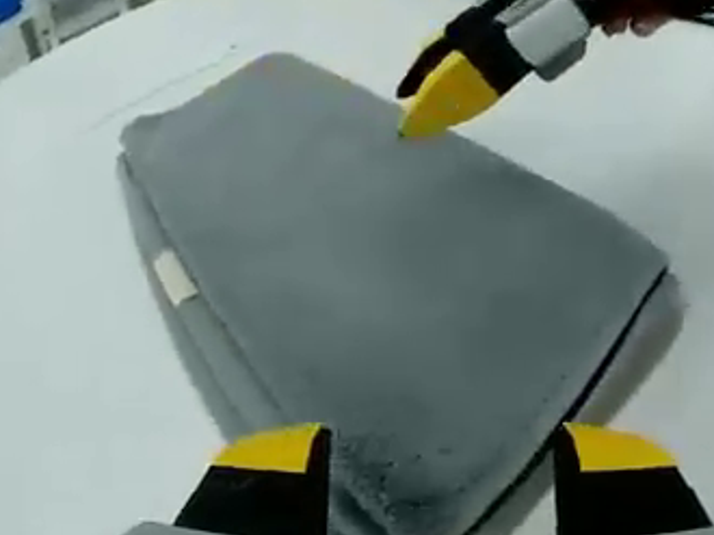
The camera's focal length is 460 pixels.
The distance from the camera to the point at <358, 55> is 415 millimetres.
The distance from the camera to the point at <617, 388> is 161 millimetres.
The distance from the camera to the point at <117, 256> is 261 millimetres.
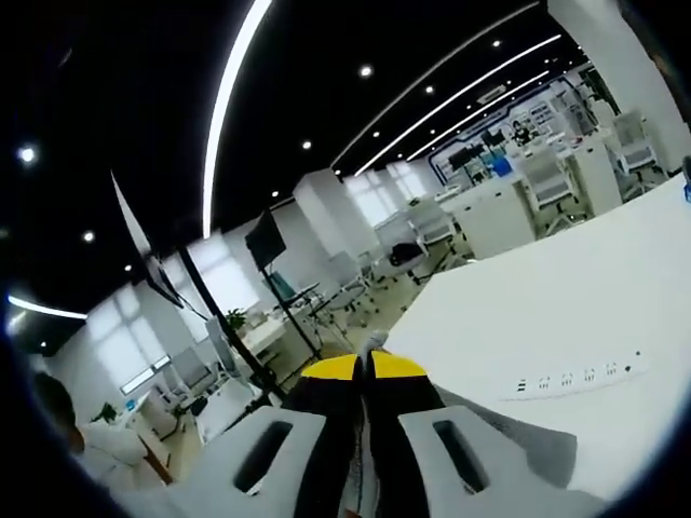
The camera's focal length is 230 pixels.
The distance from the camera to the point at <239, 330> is 2525 millimetres.
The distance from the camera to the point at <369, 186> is 5454 millimetres.
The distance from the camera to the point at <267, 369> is 689 millimetres.
